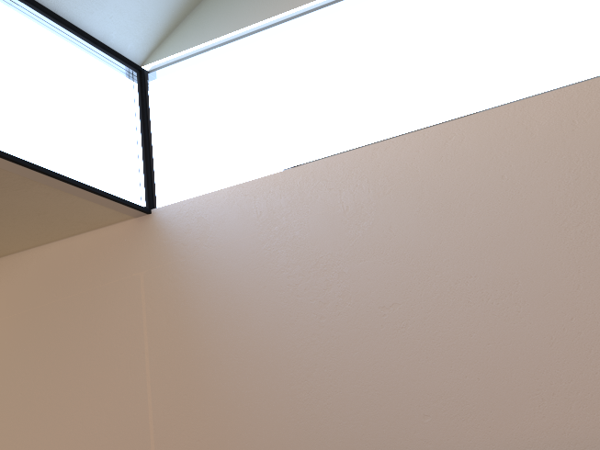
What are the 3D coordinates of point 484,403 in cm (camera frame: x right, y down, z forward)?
(51, 49, 220)

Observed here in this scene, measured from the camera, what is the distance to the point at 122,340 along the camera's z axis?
9.31 feet

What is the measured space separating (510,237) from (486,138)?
0.32 meters

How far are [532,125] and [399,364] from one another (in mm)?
795

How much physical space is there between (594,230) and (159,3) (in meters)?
1.77

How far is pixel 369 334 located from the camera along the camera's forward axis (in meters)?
2.41

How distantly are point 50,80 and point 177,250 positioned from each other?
0.70m

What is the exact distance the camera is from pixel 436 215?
241 centimetres

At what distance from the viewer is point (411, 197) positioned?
97.3 inches

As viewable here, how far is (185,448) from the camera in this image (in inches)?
103

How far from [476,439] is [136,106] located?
5.79 feet

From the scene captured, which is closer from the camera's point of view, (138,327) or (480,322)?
(480,322)

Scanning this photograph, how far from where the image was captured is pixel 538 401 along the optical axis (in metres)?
2.14

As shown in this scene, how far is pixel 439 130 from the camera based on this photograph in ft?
8.18

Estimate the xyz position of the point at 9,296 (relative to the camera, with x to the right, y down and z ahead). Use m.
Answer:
(-1.11, 0.27, 3.15)

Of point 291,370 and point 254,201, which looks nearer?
point 291,370

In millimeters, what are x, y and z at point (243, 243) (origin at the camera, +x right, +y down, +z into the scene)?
(-186, 63, 2710)

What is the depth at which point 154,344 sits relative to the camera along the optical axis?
9.09 ft

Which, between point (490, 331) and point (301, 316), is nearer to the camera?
point (490, 331)

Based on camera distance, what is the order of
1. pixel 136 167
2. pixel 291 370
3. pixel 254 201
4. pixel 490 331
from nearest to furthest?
pixel 490 331 → pixel 291 370 → pixel 254 201 → pixel 136 167

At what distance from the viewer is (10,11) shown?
2.67 metres

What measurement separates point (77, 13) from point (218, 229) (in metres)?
0.89

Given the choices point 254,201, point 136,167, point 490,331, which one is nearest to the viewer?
point 490,331
